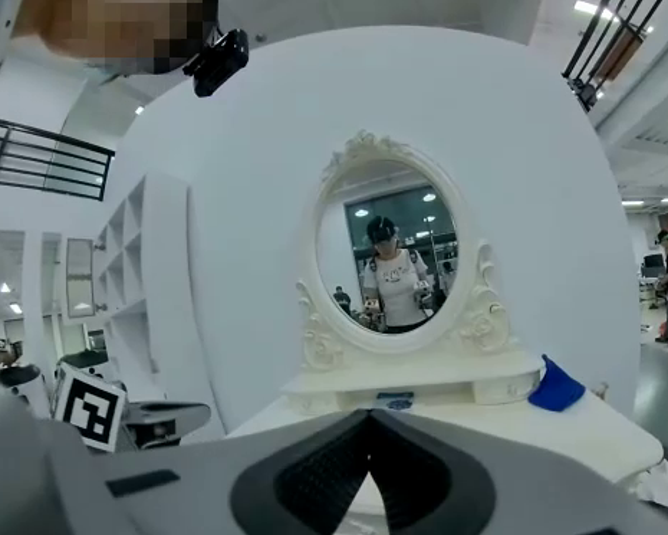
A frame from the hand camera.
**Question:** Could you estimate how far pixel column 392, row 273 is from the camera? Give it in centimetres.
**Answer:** 65.3 cm

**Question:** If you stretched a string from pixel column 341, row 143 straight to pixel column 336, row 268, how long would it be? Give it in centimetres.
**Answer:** 45.3 cm

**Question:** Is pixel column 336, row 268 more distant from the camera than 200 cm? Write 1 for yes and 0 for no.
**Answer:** 0

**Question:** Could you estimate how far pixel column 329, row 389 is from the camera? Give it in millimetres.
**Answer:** 541 mm

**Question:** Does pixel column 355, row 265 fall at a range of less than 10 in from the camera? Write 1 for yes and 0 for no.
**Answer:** 0

